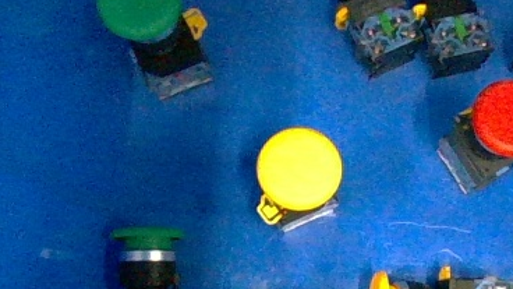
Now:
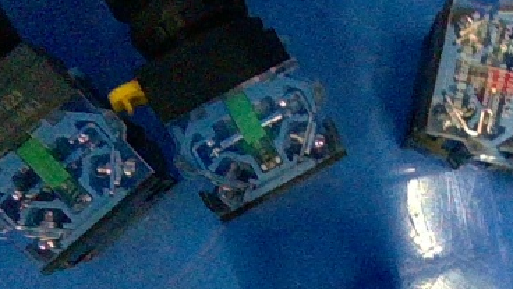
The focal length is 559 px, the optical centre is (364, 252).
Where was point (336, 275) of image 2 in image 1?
hidden
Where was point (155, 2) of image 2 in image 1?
out of view
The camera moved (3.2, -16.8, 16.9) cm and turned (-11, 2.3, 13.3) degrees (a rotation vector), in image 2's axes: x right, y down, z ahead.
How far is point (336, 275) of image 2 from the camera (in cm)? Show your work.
Match in image 1: hidden, so can't triangulate
Estimated depth ~ 15.6 cm
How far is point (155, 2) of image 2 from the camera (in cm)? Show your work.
Match in image 1: out of view, so can't triangulate
Estimated depth ~ 12.1 cm
